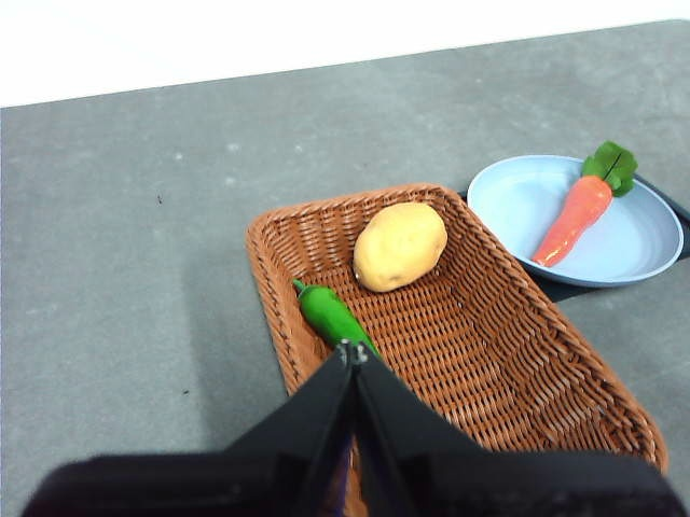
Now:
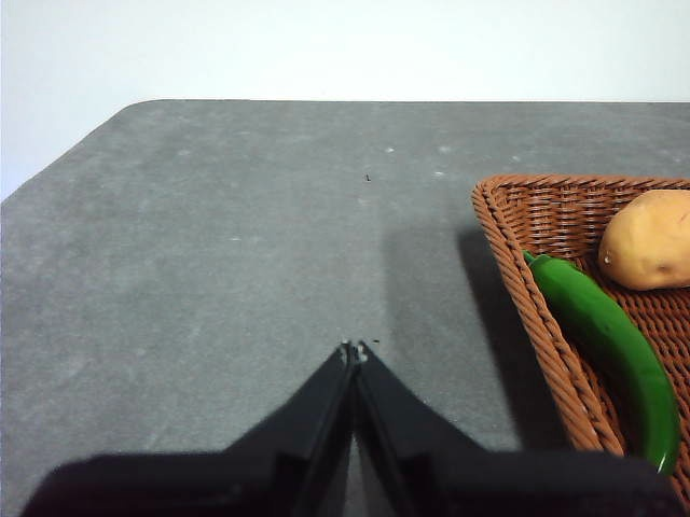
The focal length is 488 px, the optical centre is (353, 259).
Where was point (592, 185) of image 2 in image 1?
[344, 206]
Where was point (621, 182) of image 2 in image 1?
[365, 199]
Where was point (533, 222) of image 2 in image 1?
[305, 244]
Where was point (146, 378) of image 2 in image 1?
out of view
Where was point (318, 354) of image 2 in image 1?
[136, 421]
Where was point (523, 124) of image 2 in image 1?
[304, 100]
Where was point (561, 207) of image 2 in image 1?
[324, 228]
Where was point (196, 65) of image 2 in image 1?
out of view
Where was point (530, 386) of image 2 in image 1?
hidden
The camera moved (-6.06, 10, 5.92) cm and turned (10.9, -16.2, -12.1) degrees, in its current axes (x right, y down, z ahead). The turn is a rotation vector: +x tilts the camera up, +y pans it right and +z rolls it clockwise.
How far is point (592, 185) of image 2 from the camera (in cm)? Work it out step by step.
In image 1: (344, 206)
Lens distortion: small
With the camera's turn undone = (344, 206) rotated by (-10.9, 16.2, 12.1) degrees = (486, 313)
Parallax in y = 313 - 185 = 128 px
Pixels from centre = 313 - 259 = 54 px
Depth = (focal length × move down - pixels from centre × move ahead) / parallax = (488 × 10 - 54 × 5.92) / 128 = (4880 - 319.68) / 128 = 4560.32 / 128 = 35.6 cm
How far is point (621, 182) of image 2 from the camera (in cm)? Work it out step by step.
In image 1: (365, 199)
Lens distortion: small
With the camera's turn undone = (365, 199) rotated by (-10.9, 16.2, 12.1) degrees = (510, 311)
Parallax in y = 311 - 182 = 129 px
Pixels from centre = 311 - 259 = 52 px
Depth = (focal length × move down - pixels from centre × move ahead) / parallax = (488 × 10 - 52 × 5.92) / 129 = (4880 - 307.84) / 129 = 4572.16 / 129 = 35.4 cm
